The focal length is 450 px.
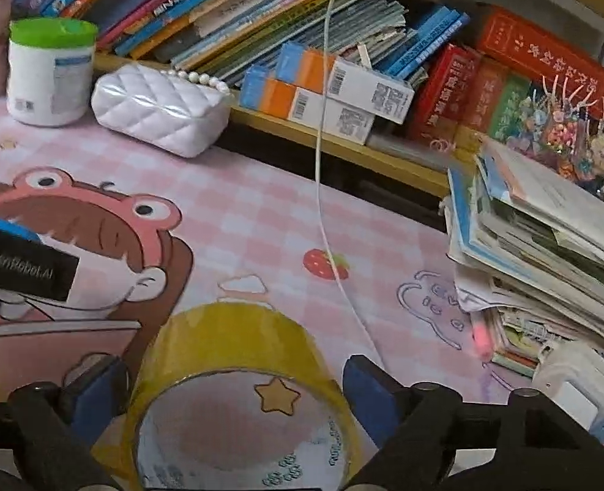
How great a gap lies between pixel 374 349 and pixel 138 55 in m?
0.455

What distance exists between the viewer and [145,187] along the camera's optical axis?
362 millimetres

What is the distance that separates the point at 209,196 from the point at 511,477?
0.347m

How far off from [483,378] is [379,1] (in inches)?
15.68

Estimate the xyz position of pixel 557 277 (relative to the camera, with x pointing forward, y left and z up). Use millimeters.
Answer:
(286, -182, -21)

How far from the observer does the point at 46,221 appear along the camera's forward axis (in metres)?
0.286

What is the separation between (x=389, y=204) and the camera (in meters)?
0.510

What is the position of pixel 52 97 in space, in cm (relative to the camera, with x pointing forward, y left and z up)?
(37.5, 23.4, 14.6)

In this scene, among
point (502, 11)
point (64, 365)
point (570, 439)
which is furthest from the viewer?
point (502, 11)

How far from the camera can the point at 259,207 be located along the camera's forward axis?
1.290ft

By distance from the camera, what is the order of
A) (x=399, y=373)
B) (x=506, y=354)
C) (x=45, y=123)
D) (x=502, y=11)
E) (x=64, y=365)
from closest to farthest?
(x=64, y=365), (x=399, y=373), (x=506, y=354), (x=45, y=123), (x=502, y=11)

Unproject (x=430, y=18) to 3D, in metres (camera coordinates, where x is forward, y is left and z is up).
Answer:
(0.470, -0.157, 0.260)

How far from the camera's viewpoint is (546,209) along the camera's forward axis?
0.272 metres

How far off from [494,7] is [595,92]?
0.532 ft

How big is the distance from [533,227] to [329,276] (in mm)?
157

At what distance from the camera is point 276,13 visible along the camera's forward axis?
17.88 inches

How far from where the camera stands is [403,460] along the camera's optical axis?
6.7 centimetres

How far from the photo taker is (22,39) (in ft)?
1.121

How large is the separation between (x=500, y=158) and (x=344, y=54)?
235 millimetres

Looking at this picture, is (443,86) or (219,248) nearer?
(219,248)

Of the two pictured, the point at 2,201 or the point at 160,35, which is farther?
the point at 160,35

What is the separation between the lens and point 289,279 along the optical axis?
12.85 inches
